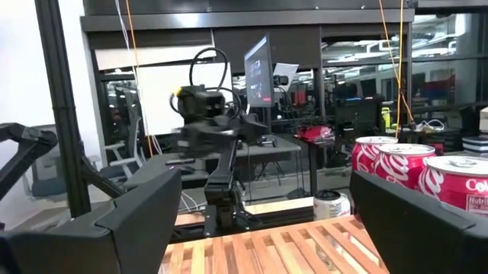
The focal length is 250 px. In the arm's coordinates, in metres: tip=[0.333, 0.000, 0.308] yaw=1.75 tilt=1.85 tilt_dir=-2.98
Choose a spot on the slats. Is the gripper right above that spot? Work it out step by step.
Slats: at (282, 251)
Spot straight below the gripper: below the image
Gap right in the image ≈ 0.022 m
Gap up in the image ≈ 0.196 m
Image right, in the arm's axes = (cos(yaw), sin(yaw)) = (cos(1.75), sin(1.75)) = (-0.178, 0.984)
Image up, in the arm's axes = (-sin(yaw), cos(yaw)) = (-0.984, -0.178)
Move = gap right · image right + gap up · image up = 0.022 · (-0.178, 0.984) + 0.196 · (-0.984, -0.178) = (-0.197, -0.013) m
Goal = tip + move = (0.333, 0.000) + (-0.197, -0.013) = (0.136, -0.013) m
Distance to move = √((-0.197)² + (-0.013)²) = 0.197 m
Lined up (within 0.02 m)? 0.197 ≥ 0.02, so no
